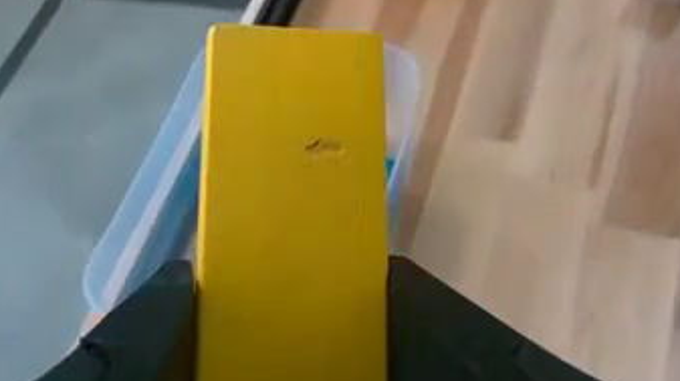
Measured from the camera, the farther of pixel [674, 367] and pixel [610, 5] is pixel [610, 5].
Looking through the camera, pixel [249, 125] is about 0.10 m away.
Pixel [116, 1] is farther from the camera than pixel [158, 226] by 1.67 m.
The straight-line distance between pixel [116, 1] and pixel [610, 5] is 1.91 m.
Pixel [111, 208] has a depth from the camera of 1.63 m.
